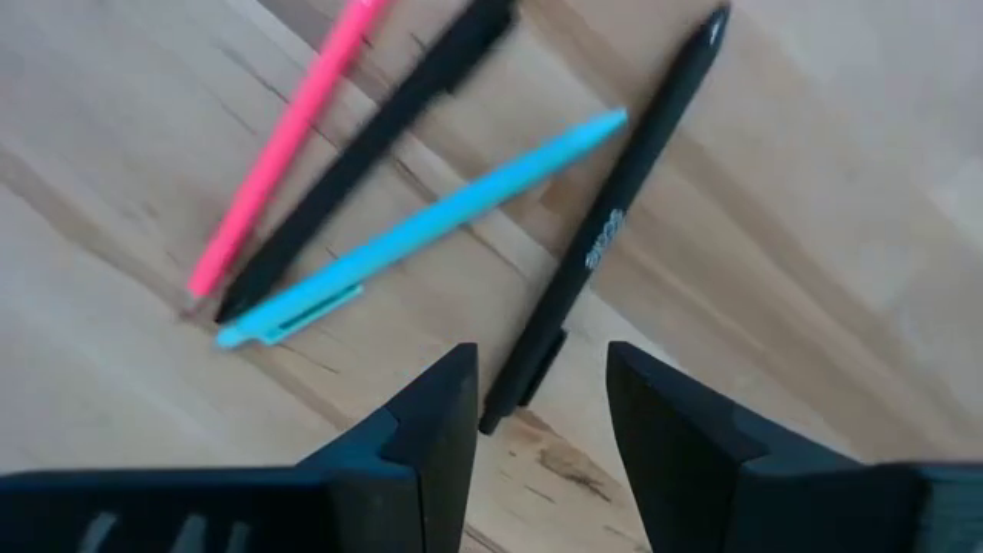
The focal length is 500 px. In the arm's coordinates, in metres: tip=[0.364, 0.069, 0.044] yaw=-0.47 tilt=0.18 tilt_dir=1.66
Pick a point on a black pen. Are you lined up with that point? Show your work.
Black pen: pixel (602, 235)
Where the gripper would land: (551, 306)
Gap right in the image ≈ 0.015 m
Gap up in the image ≈ 0.023 m
Image right, in the arm's axes = (cos(yaw), sin(yaw)) = (cos(-0.47), sin(-0.47)) = (0.892, -0.453)
Image up, in the arm's axes = (-sin(yaw), cos(yaw)) = (0.453, 0.892)
Move = gap right × image right + gap up × image up = 0.015 × (0.892, -0.453) + 0.023 × (0.453, 0.892) = (0.024, 0.014) m
Goal = tip + move = (0.364, 0.069) + (0.024, 0.014) = (0.388, 0.083) m
Length of the move = √(0.024² + 0.014²) = 0.028 m
Lined up (within 0.02 m)? 0.028 ≥ 0.02, so no
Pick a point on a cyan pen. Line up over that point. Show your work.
Cyan pen: pixel (423, 231)
Where the gripper would land: (551, 306)
Gap right in the image ≈ -0.040 m
Gap up in the image ≈ 0.023 m
Image right, in the arm's axes = (cos(yaw), sin(yaw)) = (cos(-0.47), sin(-0.47)) = (0.892, -0.453)
Image up, in the arm's axes = (-sin(yaw), cos(yaw)) = (0.453, 0.892)
Move = gap right × image right + gap up × image up = -0.040 × (0.892, -0.453) + 0.023 × (0.453, 0.892) = (-0.025, 0.039) m
Goal = tip + move = (0.364, 0.069) + (-0.025, 0.039) = (0.339, 0.108) m
Length of the move = √((-0.025)² + 0.039²) = 0.046 m
Lined up before the move (within 0.02 m)? 0.046 ≥ 0.02, so no
